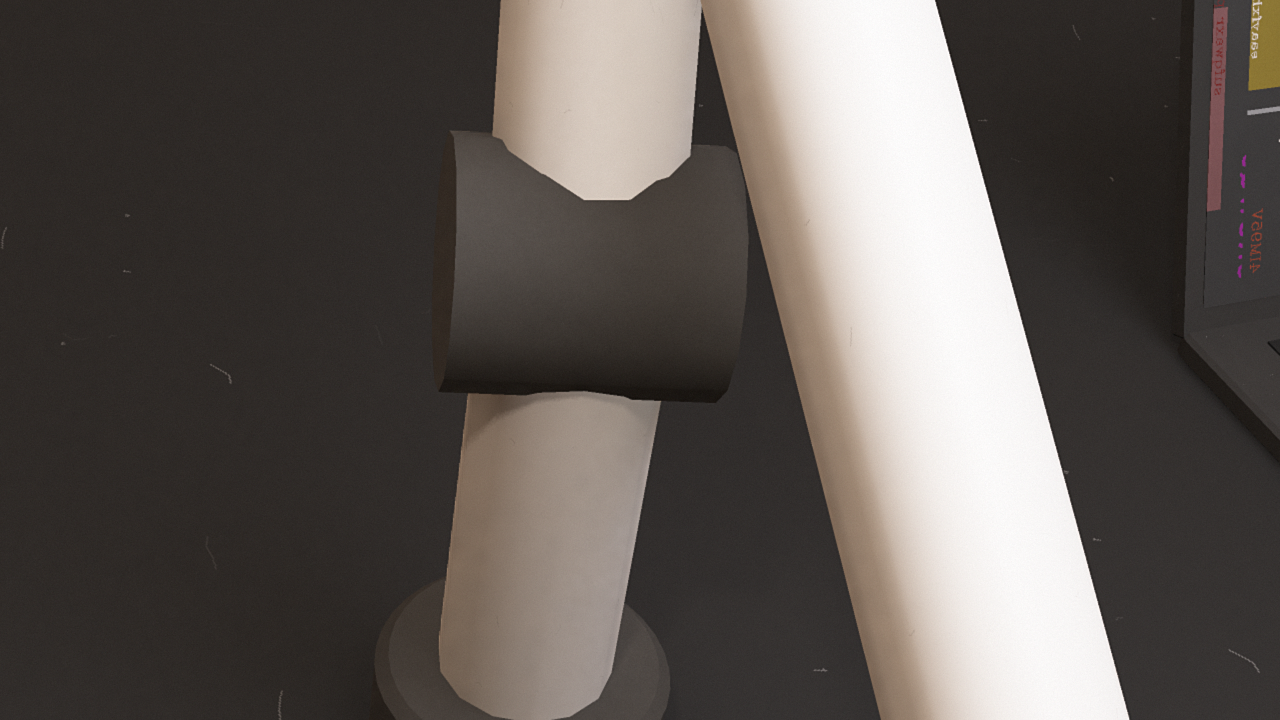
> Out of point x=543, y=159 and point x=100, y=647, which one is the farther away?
Point x=100, y=647.
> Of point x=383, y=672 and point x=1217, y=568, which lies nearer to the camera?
Point x=383, y=672.
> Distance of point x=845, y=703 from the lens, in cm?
78.2cm.
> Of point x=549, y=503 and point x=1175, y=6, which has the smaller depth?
Point x=549, y=503.
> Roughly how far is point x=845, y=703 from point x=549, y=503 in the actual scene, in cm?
17.3cm.
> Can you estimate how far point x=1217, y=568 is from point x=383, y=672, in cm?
32.1cm.
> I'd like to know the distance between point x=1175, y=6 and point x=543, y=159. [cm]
67.8cm.
